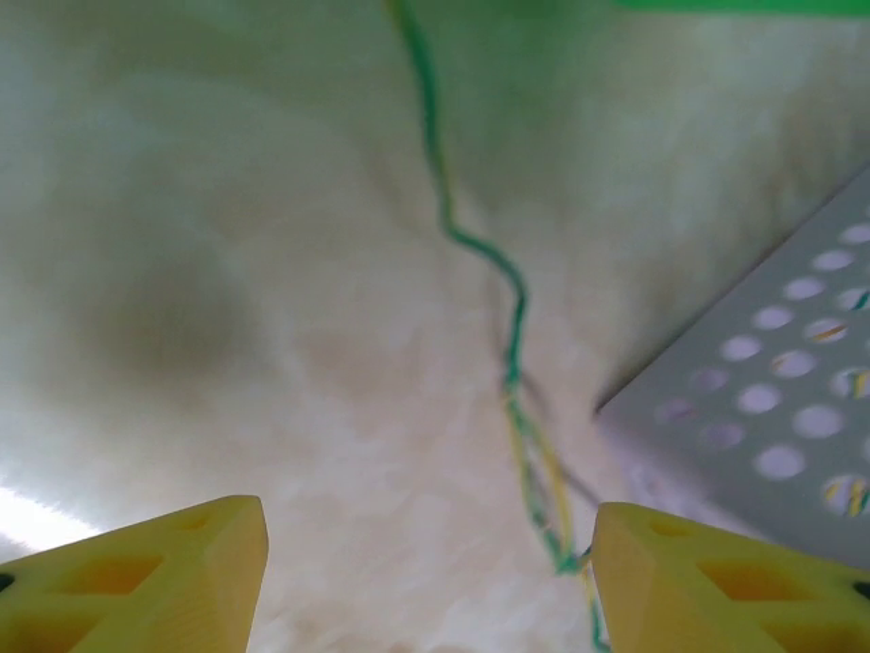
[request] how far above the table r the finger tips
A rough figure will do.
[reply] The drop is 0.04 m.
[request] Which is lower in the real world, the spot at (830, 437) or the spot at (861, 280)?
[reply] The spot at (861, 280) is lower.
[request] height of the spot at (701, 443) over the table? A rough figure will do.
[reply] It's 0.04 m up.
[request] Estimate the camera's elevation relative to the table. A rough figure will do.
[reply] It's 0.11 m up.
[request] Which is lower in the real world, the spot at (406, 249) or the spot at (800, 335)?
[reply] It's the spot at (406, 249).
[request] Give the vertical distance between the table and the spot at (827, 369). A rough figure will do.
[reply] Its height is 0.05 m.
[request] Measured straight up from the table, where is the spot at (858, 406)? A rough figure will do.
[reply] Its height is 0.06 m.
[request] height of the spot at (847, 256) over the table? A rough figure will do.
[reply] Its height is 0.03 m.
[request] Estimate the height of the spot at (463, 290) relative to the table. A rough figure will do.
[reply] Its height is 0.00 m.
